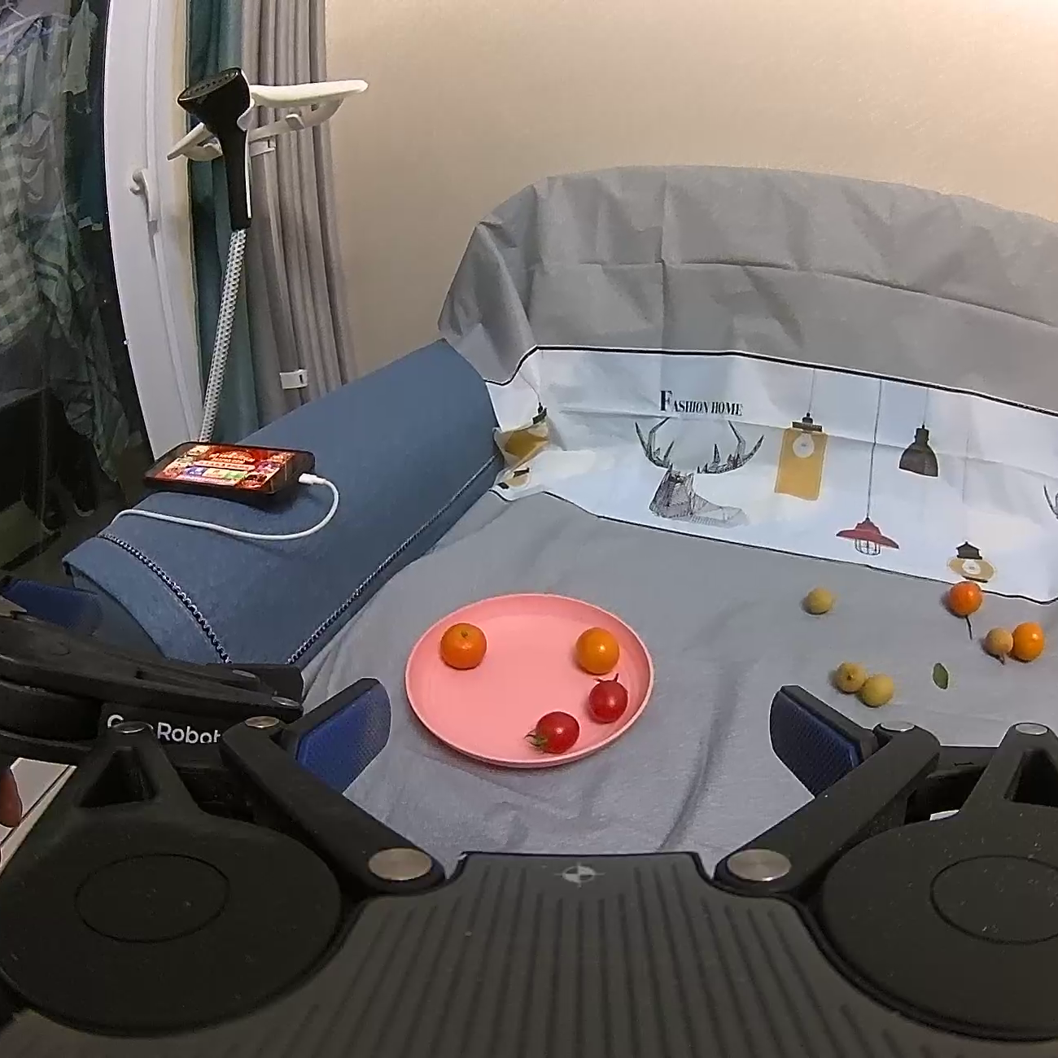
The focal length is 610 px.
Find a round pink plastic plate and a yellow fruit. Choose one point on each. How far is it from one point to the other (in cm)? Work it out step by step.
Round pink plastic plate: at (480, 710), depth ≈ 47.2 cm
Yellow fruit: at (878, 688), depth ≈ 46.4 cm
Gap across the image ≈ 33.2 cm
Depth gap = 47.2 - 46.4 = 0.8 cm
Total distance = √(gap across the image² + depth gap²) = √(33.2² + 0.8²) = 33.2 cm
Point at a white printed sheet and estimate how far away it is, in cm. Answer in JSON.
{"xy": [819, 461], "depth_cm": 78.3}
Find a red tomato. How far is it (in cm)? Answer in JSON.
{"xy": [557, 729], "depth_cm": 42.9}
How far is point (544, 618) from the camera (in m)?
0.564
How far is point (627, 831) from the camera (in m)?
0.380
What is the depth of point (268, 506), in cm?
45.7
